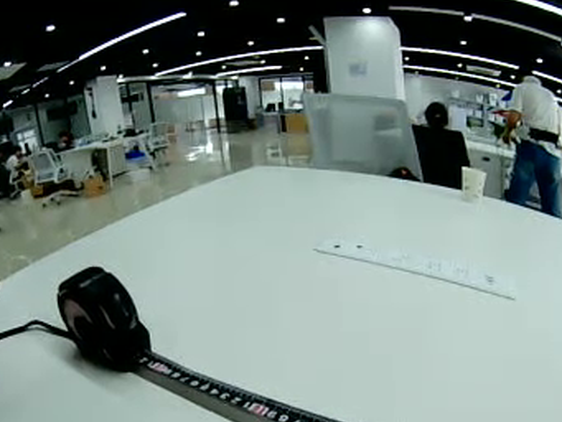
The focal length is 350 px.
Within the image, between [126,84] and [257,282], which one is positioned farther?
[126,84]

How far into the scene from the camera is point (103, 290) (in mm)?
257

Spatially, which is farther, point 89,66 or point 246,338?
point 89,66

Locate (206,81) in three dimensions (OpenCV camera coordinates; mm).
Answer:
(-1178, -2331, 5782)

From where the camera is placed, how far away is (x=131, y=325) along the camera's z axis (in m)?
0.266

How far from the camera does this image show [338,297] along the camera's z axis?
0.366 m

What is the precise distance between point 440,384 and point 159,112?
6.000 metres

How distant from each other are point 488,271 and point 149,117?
5898mm

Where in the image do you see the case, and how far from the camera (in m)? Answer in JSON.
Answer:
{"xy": [103, 317], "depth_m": 0.252}

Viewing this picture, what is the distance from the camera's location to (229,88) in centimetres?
565.5

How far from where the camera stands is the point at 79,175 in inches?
172.47

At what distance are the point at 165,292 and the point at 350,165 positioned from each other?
40.71 inches

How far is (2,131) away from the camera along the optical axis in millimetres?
4737

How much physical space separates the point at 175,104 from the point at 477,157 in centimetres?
465.7

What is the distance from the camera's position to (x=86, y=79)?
209.90 inches

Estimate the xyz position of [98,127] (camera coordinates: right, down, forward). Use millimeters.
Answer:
(-3029, -1609, 5372)

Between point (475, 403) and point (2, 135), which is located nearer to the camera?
point (475, 403)

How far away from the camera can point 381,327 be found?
0.311 m
